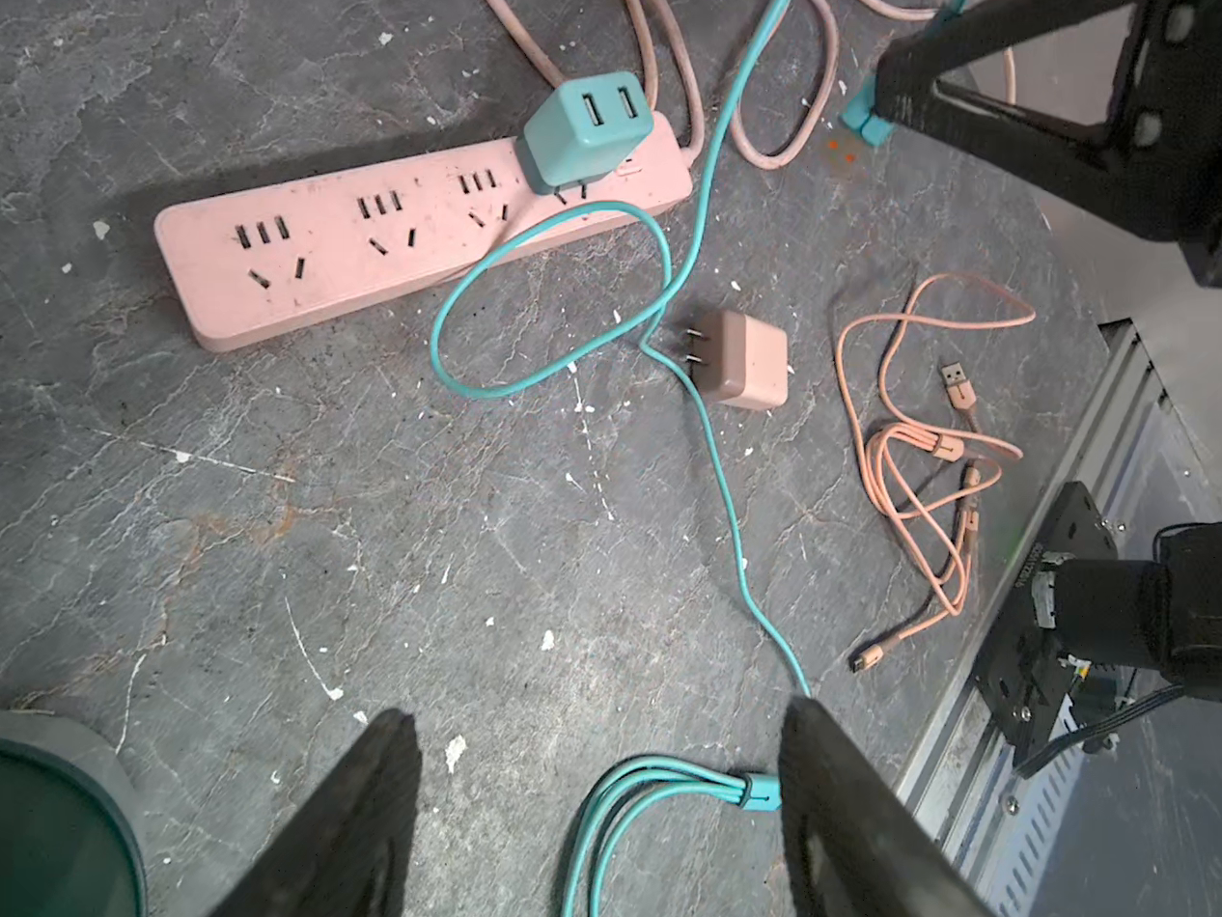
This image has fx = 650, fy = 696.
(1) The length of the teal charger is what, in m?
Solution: close to 0.06 m
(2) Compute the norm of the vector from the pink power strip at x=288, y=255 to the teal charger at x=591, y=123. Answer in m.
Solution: Approximately 0.12 m.
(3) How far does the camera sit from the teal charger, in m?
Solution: Roughly 0.24 m.
